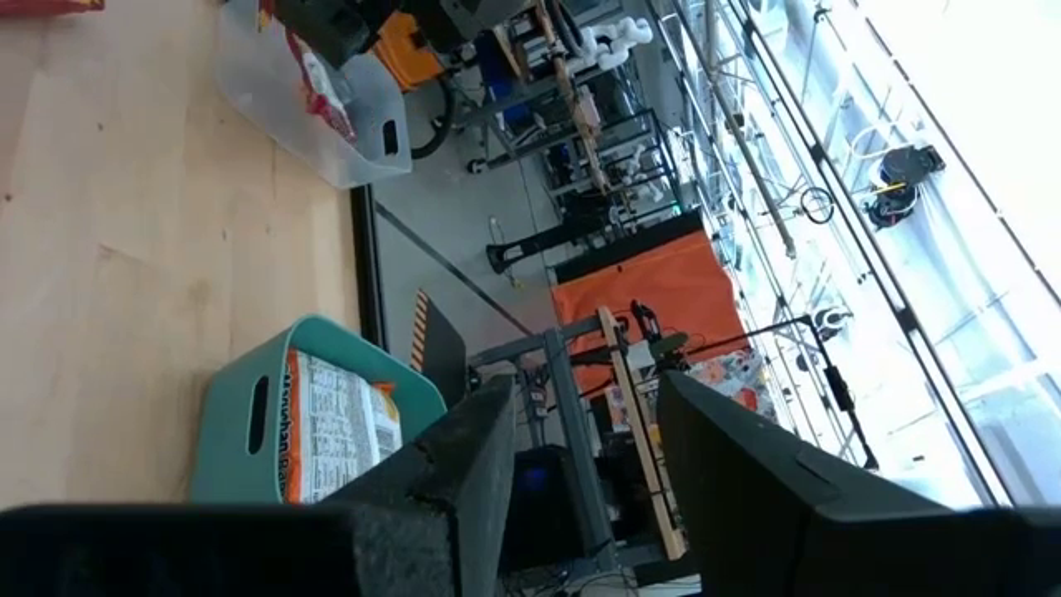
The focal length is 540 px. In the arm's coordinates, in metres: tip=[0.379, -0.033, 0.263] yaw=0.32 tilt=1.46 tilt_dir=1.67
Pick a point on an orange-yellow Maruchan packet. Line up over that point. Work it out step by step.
Orange-yellow Maruchan packet: at (340, 422)
Going straight down, the gripper lands: left of the image
Error right in the image: about 0.118 m
Error up in the image: about 0.175 m
Image right, in the arm's axes = (cos(yaw), sin(yaw)) = (cos(0.32), sin(0.32)) = (0.949, 0.315)
Image up, in the arm's axes = (-sin(yaw), cos(yaw)) = (-0.315, 0.949)
Move = error right * image right + error up * image up = 0.118 * (0.949, 0.315) + 0.175 * (-0.315, 0.949) = (0.057, 0.203) m
Goal = tip + move = (0.379, -0.033) + (0.057, 0.203) = (0.436, 0.170) m
Distance to move = sqrt(0.057^2 + 0.203^2) = 0.211 m
Lined up to begin with (within 0.02 m)? 0.211 >= 0.02, so no
